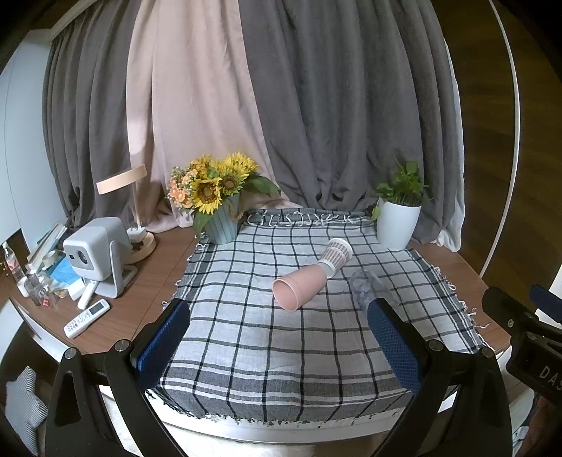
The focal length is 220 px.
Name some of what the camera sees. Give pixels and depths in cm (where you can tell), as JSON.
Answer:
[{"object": "remote", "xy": [86, 318]}, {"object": "small white projector", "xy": [93, 248], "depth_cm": 36.2}]

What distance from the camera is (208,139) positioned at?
63.2 centimetres

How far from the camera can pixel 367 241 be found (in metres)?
0.657

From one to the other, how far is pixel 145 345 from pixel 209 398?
0.974ft

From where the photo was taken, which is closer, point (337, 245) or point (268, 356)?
point (268, 356)

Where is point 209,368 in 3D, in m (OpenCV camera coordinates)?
(-0.118, 0.222, 0.310)

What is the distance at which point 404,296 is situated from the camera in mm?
435

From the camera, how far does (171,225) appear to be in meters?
0.793

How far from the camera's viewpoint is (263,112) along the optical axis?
0.624 meters

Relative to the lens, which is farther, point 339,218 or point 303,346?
point 339,218

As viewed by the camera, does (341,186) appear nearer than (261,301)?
No

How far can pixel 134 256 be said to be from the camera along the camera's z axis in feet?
1.888

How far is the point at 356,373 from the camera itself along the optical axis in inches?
11.51

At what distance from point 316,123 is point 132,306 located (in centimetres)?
72.5

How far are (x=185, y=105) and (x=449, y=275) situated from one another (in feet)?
3.167

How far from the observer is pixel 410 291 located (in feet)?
1.466

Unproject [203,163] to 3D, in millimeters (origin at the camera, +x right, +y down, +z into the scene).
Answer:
(-202, -206, 539)

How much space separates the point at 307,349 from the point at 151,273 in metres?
0.478
